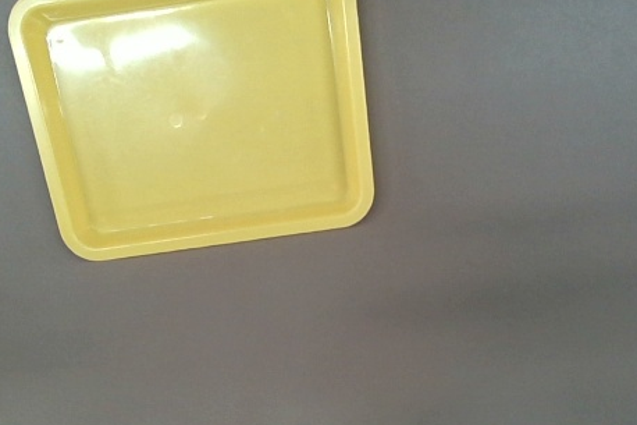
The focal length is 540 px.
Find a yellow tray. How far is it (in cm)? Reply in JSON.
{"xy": [195, 95], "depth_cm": 55.8}
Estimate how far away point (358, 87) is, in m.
0.538
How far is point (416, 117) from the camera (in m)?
0.564
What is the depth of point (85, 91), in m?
0.555
